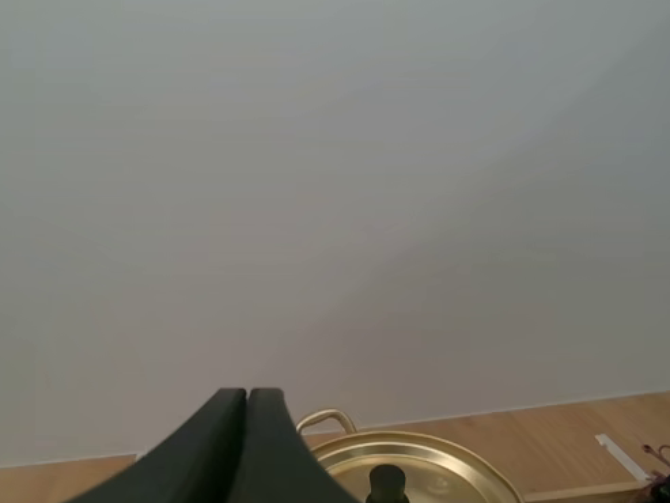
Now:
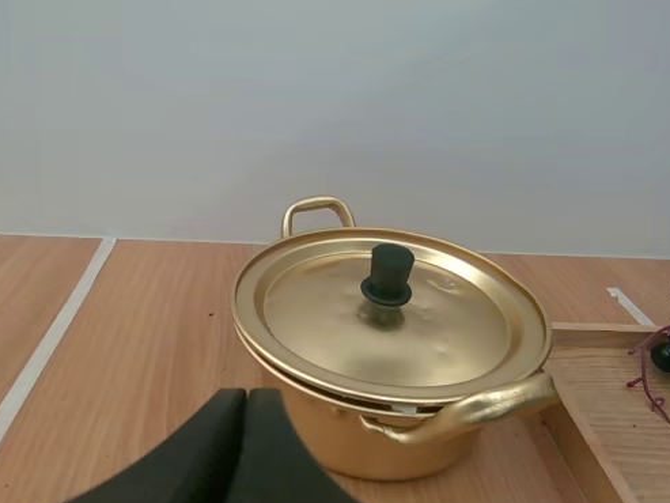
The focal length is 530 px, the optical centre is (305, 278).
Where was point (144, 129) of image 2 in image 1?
[166, 358]
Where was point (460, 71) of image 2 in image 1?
[423, 274]
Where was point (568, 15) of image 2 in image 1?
[502, 220]
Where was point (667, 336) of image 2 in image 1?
[648, 496]
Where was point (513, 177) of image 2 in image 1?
[488, 348]
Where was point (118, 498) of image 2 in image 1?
on the gripper
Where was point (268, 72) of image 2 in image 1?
[264, 300]
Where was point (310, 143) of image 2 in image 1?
[308, 348]
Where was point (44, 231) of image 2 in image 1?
[84, 454]
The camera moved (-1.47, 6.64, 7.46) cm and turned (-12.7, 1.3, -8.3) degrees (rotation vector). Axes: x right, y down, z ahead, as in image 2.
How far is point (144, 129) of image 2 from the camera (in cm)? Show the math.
Same point in image 1: (166, 358)
Lens distortion: small
With the camera's turn undone = (166, 358) rotated by (12.7, -1.3, 8.3) degrees = (152, 219)
Shift in y = 219 - 129 = 90 px
Pixels from centre = 219 - 278 = -59 px
Depth = (focal length * move down - pixels from centre * move ahead) / shift = (530 * 6.64 - (-59) * 7.46) / 90 = (3519.2 - (-440.14)) / 90 = 3959.34 / 90 = 44.0 cm
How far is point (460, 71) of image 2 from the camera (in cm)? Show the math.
Same point in image 1: (423, 274)
Lens distortion: small
With the camera's turn undone = (423, 274) rotated by (12.7, -1.3, 8.3) degrees = (421, 172)
Shift in y = 172 - 71 = 101 px
Pixels from centre = 172 - 278 = -106 px
Depth = (focal length * move down - pixels from centre * move ahead) / shift = (530 * 6.64 - (-106) * 7.46) / 101 = (3519.2 - (-790.76)) / 101 = 4309.96 / 101 = 42.7 cm
